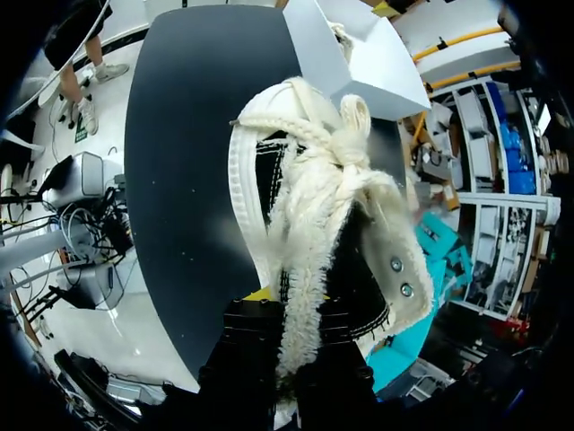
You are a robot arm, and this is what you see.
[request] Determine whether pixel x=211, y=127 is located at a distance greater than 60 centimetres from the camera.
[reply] no
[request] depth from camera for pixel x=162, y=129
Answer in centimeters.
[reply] Estimated at 26.0 centimetres.
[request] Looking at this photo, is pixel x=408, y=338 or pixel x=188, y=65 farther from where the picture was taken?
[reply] Pixel x=408, y=338 sits farther back.
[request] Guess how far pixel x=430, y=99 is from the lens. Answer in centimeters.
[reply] Depth: 152.2 centimetres.
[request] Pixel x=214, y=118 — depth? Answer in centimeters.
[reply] Around 29.3 centimetres.
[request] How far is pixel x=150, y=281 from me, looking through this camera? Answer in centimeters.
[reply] Estimated at 26.7 centimetres.
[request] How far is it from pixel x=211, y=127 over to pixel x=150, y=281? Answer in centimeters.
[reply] Looks like 30.5 centimetres.
